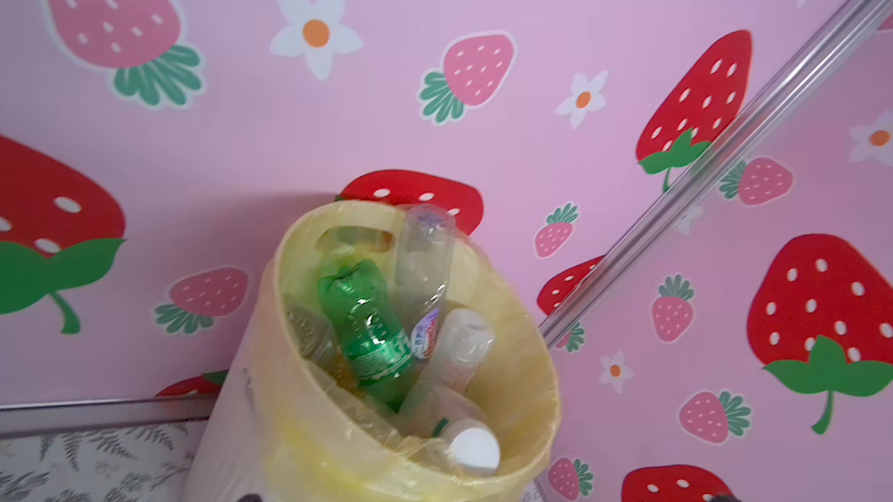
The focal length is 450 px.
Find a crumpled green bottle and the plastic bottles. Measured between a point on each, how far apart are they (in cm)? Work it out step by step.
Crumpled green bottle: at (369, 328), depth ≈ 42.3 cm
Plastic bottles: at (445, 356), depth ≈ 44.6 cm
Offset in the image plane ≈ 7.5 cm
Depth offset = 44.6 − 42.3 = 2.3 cm
Distance = √(offset in the image plane² + depth offset²) = √(7.5² + 2.3²) = 7.8 cm
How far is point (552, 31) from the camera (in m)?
0.41
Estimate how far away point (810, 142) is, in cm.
58.2
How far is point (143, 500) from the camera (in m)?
0.42
